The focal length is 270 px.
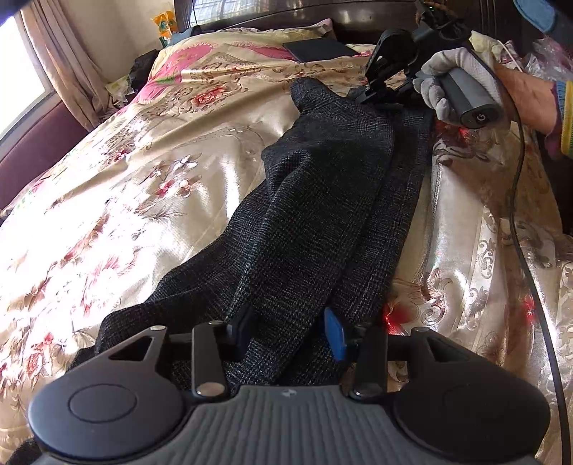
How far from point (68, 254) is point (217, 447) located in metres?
0.422

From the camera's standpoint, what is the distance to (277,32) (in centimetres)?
65.6

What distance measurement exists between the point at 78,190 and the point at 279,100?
475 millimetres

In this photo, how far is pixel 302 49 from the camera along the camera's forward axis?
57.0 cm

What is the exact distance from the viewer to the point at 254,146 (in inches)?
13.26

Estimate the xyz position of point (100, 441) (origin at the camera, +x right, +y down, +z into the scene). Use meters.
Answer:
(-0.040, 0.041, 0.034)

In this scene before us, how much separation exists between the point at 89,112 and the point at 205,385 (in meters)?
2.251

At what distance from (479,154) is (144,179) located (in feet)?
1.519

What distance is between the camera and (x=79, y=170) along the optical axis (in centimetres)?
54.6

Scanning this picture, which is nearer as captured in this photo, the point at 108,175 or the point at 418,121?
the point at 418,121

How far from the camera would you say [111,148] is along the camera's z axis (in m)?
0.556

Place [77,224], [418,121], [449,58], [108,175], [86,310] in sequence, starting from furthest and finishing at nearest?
[108,175]
[77,224]
[418,121]
[86,310]
[449,58]

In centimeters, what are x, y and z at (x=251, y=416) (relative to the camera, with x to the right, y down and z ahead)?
(-0.8, 3.8, 5.1)

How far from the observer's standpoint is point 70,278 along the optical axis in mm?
271

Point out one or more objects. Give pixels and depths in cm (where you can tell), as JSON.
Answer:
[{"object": "floral bedspread", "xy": [143, 178], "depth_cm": 37.6}, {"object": "dark headboard", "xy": [358, 18]}, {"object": "curtain", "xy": [68, 64]}, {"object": "black cable", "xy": [512, 216]}, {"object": "black flat box", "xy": [318, 48], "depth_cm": 56.5}]

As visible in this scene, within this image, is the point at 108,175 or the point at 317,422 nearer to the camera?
the point at 317,422

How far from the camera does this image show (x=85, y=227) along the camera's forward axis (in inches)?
13.34

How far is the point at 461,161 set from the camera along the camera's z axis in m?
0.211
